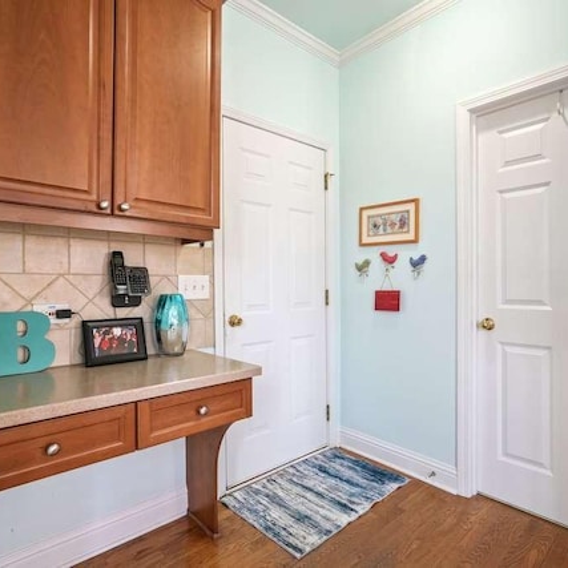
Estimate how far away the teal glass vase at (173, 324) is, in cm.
173.9
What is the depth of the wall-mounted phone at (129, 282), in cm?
167.7
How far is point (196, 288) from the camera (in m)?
1.948
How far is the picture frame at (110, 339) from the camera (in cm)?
160.9
